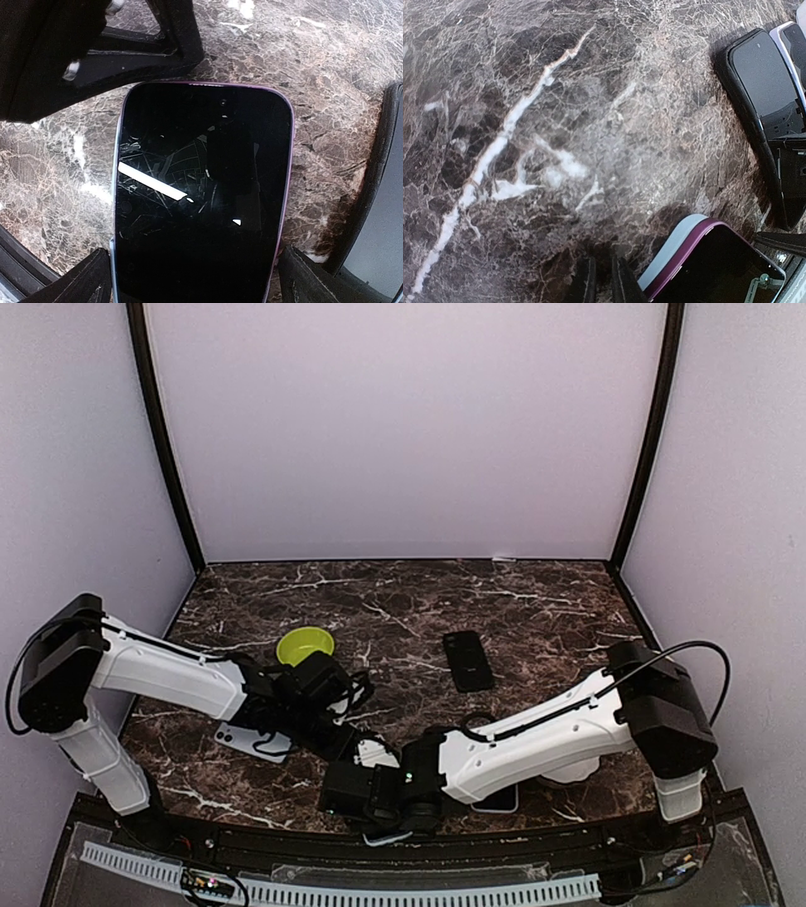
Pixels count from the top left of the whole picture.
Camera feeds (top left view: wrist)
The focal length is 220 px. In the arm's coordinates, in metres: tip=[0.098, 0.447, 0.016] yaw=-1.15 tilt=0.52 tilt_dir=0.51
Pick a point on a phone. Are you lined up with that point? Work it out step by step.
Phone: pixel (201, 183)
Spot straight below the gripper: (196, 261)
Error right in the image ~ 0.003 m
Error up in the image ~ 0.038 m
Image right, in the arm's axes = (cos(yaw), sin(yaw)) = (cos(-1.15), sin(-1.15)) = (0.408, -0.913)
Image up, in the arm's axes = (-sin(yaw), cos(yaw)) = (0.913, 0.408)
Move = error right * image right + error up * image up = 0.003 * (0.408, -0.913) + 0.038 * (0.913, 0.408) = (0.036, 0.013) m
New position = tip + move = (0.098, 0.447) + (0.036, 0.013) = (0.134, 0.460) m
Length of the move = sqrt(0.036**2 + 0.013**2) = 0.038 m
Lined up (within 0.02 m)? 0.038 >= 0.02, so no
